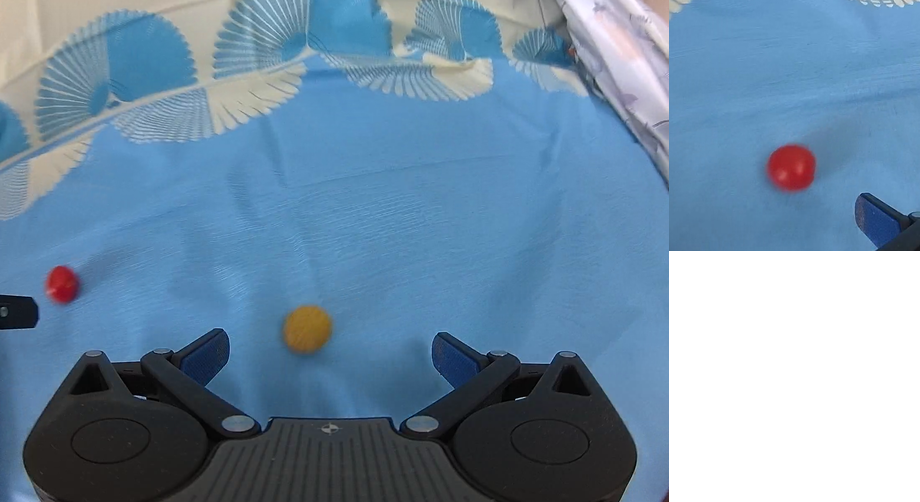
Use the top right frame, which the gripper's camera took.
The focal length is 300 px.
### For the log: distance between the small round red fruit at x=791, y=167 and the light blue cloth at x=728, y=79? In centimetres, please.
Close to 9.3 centimetres.

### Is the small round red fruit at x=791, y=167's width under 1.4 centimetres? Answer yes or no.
no

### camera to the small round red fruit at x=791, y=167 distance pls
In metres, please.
Maybe 0.180 metres.

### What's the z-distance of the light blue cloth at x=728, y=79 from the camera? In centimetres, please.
Roughly 23.4 centimetres.

